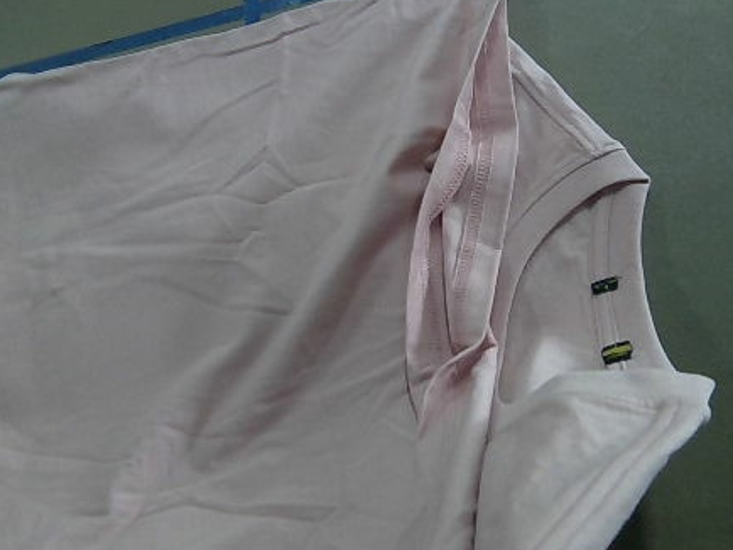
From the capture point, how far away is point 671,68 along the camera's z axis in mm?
383

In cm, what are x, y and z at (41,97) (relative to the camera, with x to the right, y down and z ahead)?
(-19.3, -10.6, 48.1)

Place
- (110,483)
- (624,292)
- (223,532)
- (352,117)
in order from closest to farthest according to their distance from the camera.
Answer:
(624,292) → (223,532) → (110,483) → (352,117)

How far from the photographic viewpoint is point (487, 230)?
14.44 inches

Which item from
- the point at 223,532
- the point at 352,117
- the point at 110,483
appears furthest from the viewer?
the point at 352,117

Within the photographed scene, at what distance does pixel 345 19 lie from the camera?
17.42 inches

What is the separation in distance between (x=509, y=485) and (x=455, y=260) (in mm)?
145

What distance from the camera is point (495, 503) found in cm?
23.6

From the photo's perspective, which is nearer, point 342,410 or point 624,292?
point 624,292

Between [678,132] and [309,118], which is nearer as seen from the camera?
[678,132]

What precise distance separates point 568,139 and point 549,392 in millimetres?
149

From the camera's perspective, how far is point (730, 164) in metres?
0.360

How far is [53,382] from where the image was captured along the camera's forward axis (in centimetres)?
41.9

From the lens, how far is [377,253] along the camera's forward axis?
0.393m

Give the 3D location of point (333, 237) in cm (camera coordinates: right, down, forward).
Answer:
(-1.7, -2.0, 40.3)

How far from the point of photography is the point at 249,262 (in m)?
0.411

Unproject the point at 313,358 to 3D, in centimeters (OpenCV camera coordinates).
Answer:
(-2.6, 4.1, 38.6)

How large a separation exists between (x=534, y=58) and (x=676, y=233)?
120 mm

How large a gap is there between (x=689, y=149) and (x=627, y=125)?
0.032 metres

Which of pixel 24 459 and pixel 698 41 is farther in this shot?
pixel 24 459

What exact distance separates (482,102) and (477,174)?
0.042 m

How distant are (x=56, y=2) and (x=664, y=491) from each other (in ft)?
1.480

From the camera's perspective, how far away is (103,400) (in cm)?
40.8
